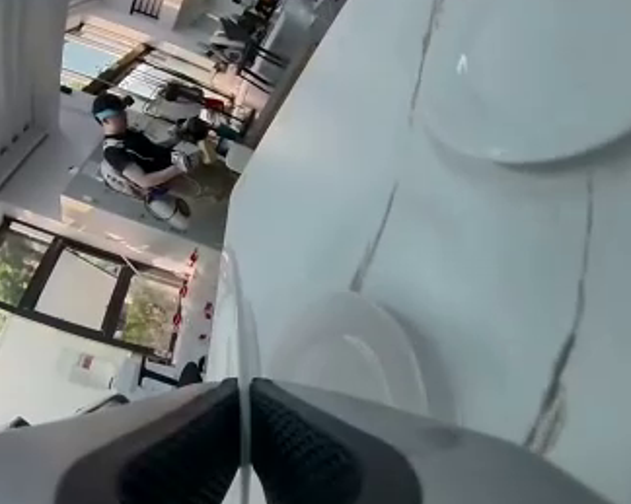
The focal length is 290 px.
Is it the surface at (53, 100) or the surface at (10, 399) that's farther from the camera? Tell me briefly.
Farther: the surface at (53, 100)

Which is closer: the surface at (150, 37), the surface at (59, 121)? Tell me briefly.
The surface at (59, 121) is in front.

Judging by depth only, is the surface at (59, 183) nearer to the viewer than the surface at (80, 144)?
yes

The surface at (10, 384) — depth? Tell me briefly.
Roughly 1.57 m.

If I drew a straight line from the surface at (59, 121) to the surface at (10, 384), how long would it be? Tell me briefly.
Roughly 3.13 m.

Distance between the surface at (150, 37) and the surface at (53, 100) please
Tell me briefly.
Around 3.42 m.

